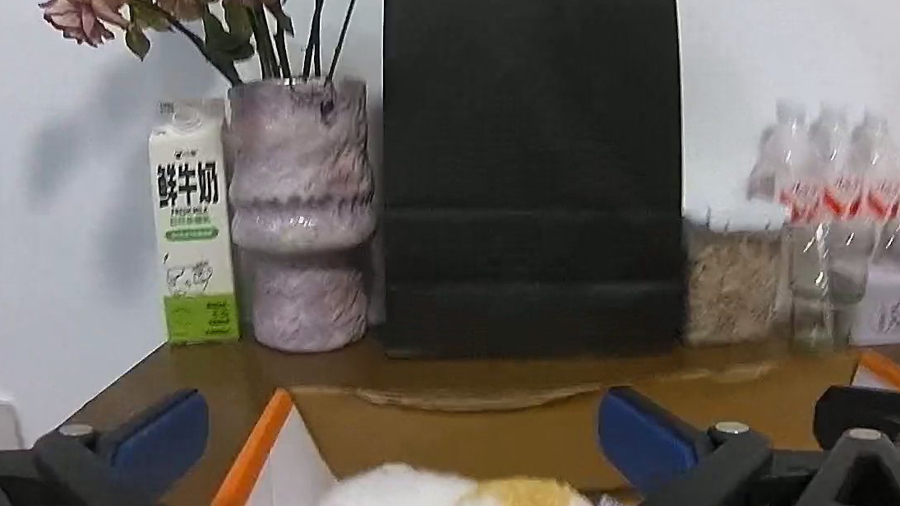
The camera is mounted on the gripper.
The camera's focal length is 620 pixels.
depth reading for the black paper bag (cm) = 48
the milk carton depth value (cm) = 54
